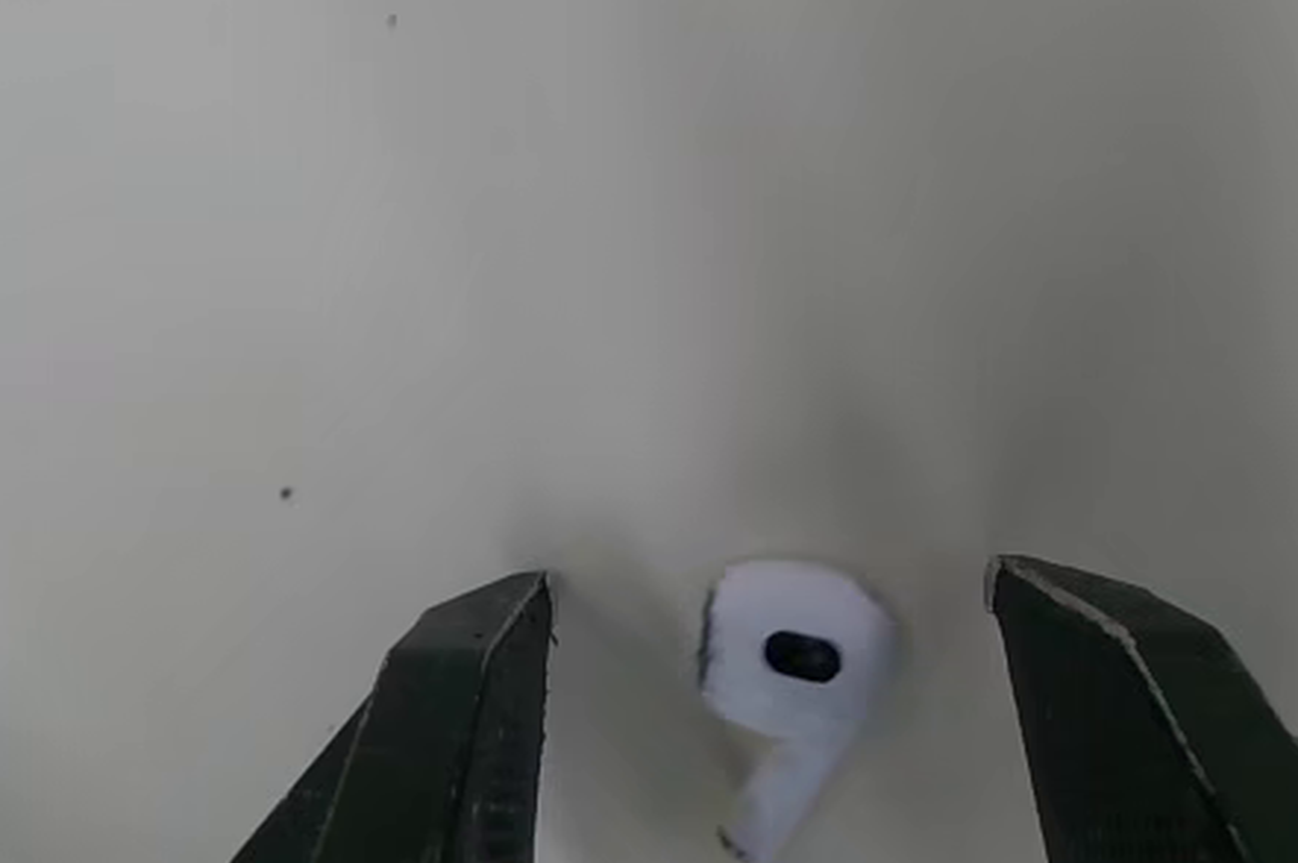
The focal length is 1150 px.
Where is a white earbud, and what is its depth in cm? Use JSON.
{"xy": [800, 644], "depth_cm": 10.3}
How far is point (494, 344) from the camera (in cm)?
9.5
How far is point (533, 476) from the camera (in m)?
0.10
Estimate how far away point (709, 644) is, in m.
0.10
